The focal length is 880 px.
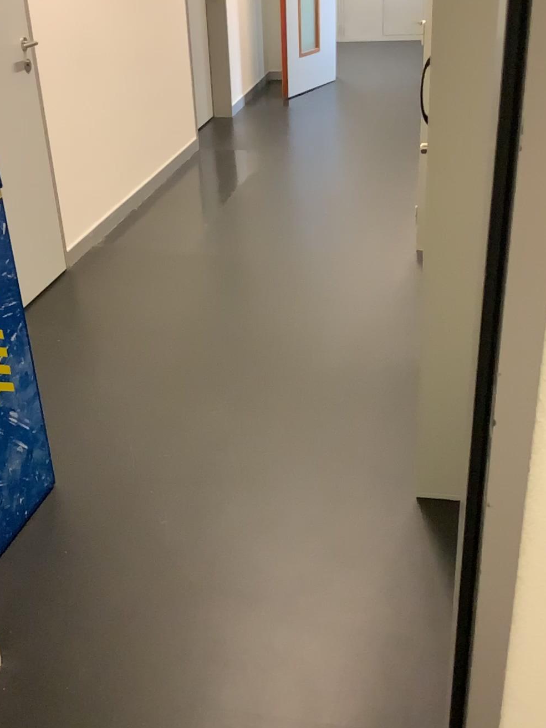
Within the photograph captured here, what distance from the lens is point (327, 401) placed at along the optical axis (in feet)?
9.63

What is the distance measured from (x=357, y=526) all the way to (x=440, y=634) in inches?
16.7

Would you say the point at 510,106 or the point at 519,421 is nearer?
the point at 510,106

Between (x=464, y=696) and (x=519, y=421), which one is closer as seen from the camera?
(x=519, y=421)

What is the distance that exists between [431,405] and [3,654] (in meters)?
1.25

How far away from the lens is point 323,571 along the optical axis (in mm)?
2188

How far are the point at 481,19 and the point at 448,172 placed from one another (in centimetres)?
57

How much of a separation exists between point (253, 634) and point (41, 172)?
2.46m

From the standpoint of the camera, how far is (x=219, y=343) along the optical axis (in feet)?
11.1

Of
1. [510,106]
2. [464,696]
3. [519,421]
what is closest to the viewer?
[510,106]

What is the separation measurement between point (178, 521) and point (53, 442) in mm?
610

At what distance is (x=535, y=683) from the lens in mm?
947

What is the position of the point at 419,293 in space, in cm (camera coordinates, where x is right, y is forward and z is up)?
(43, 262, 21)

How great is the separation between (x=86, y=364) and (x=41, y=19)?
1689mm

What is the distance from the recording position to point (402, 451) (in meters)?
2.62

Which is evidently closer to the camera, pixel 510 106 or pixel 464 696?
pixel 510 106

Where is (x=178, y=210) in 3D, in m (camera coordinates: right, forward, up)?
(-0.53, 4.90, 0.85)

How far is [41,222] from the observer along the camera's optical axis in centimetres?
382

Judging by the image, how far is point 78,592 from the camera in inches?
84.8

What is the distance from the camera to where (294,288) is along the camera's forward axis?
3.81 metres

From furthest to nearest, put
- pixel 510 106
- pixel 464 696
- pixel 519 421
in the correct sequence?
pixel 464 696, pixel 519 421, pixel 510 106

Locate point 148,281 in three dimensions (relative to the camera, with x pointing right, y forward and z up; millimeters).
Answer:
(-558, 3972, 375)

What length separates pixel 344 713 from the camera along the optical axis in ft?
5.87
